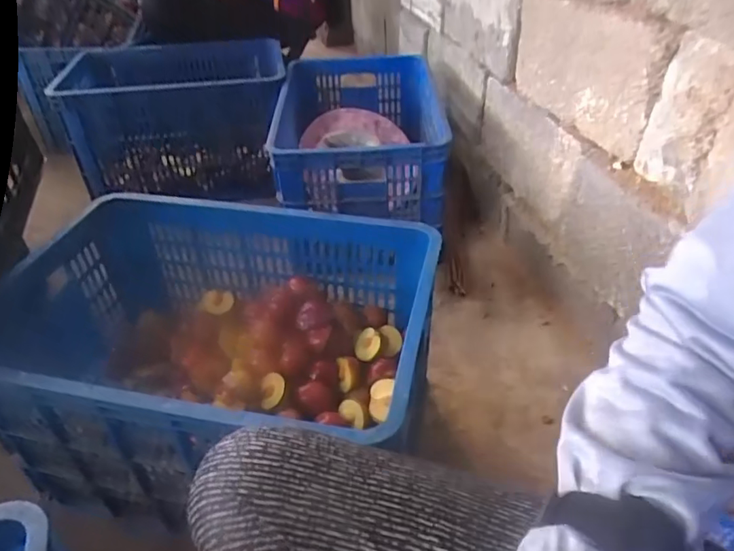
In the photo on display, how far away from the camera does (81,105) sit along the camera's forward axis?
4.100ft

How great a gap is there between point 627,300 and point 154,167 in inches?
44.36

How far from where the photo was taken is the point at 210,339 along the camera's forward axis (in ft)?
2.72

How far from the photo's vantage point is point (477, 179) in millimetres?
1303

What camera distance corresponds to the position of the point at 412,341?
563 millimetres

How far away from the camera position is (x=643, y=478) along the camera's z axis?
24.2cm

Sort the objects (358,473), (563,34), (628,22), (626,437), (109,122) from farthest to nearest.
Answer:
1. (109,122)
2. (563,34)
3. (628,22)
4. (358,473)
5. (626,437)

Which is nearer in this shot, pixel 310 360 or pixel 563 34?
pixel 310 360

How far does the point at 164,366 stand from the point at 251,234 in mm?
250

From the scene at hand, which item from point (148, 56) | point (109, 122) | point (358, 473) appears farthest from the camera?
point (148, 56)

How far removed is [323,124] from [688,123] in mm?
928

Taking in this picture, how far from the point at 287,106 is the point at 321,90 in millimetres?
111

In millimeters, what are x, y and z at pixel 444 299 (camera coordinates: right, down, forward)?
(159, 50, 1097)

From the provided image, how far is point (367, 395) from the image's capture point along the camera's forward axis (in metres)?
0.75

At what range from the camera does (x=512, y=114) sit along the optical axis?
104.0 centimetres

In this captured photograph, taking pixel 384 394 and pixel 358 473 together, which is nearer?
pixel 358 473

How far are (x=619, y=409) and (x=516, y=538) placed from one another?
0.348ft

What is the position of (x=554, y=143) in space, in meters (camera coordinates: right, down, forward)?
(0.326, -0.228, 0.926)

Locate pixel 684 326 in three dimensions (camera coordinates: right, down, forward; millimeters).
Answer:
(163, 26, 273)

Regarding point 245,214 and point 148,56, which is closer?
point 245,214

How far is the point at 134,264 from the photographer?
3.024 feet

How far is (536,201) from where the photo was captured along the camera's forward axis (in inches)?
40.70

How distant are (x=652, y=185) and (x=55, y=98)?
4.104 feet
